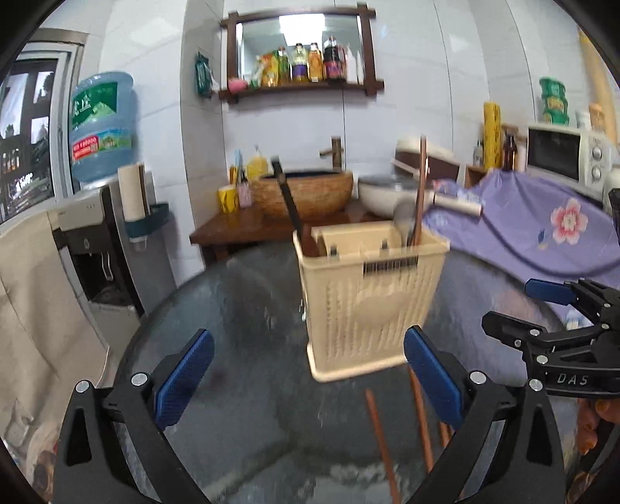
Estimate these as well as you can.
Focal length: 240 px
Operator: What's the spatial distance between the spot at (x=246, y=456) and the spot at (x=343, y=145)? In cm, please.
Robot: 117cm
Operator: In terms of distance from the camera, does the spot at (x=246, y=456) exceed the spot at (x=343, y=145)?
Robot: No
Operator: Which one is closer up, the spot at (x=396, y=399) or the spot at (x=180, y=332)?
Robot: The spot at (x=396, y=399)
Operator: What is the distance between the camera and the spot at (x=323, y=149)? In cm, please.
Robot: 105cm
